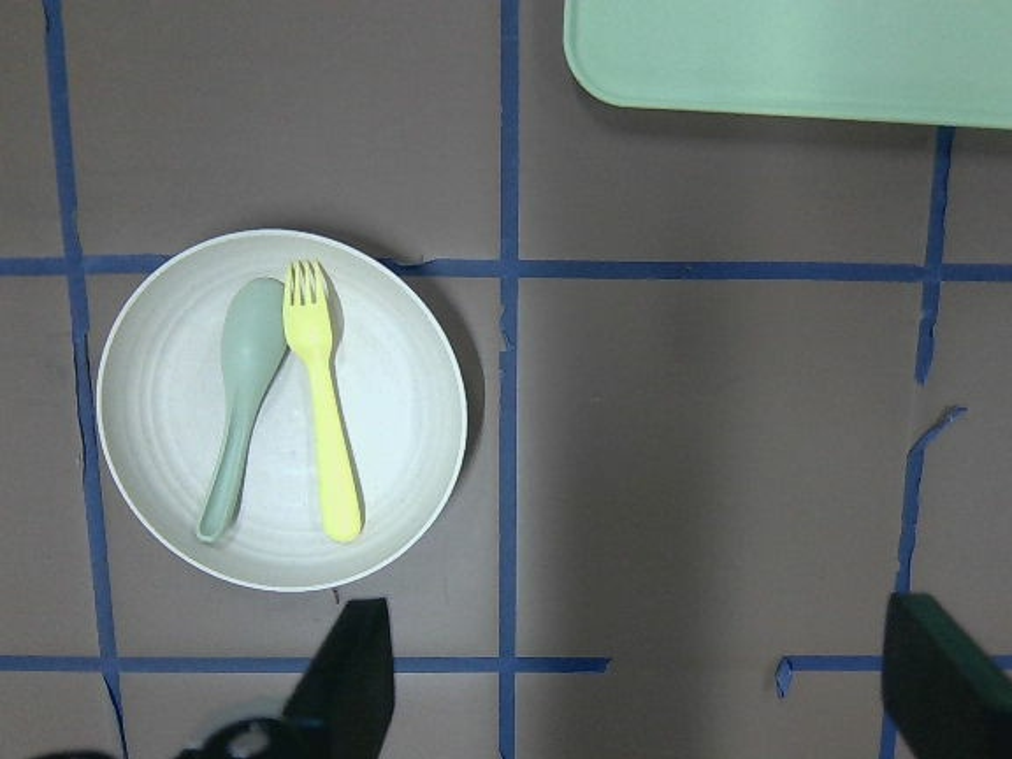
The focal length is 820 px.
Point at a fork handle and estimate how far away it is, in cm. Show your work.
Pixel: (341, 517)
Edges: (324, 362), (344, 542)
Size in the image = sqrt((344 - 324)^2 + (542 - 362)^2) = 181 px
Actual size ≈ 10.3 cm
Depth = focal length * actual size / size in the image = 820 * 10.3 / 181 = 46.7 cm
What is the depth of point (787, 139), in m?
0.449
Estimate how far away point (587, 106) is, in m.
0.444
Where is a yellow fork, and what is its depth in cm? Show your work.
Pixel: (306, 317)
Edges: (299, 263), (340, 541)
Size in the image = sqrt((340 - 299)^2 + (541 - 263)^2) = 281 px
Actual size ≈ 15.7 cm
Depth = focal length * actual size / size in the image = 820 * 15.7 / 281 = 45.8 cm
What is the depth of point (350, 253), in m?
0.430
